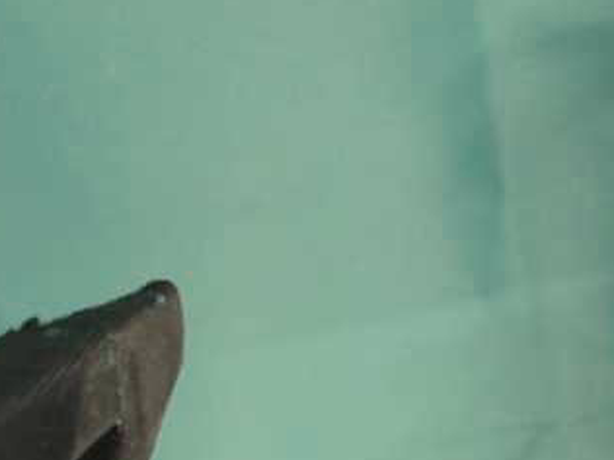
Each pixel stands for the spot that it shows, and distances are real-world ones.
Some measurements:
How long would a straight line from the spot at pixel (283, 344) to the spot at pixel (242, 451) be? 45 mm
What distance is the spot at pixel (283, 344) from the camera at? 416 mm
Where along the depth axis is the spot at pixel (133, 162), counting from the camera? 386 mm
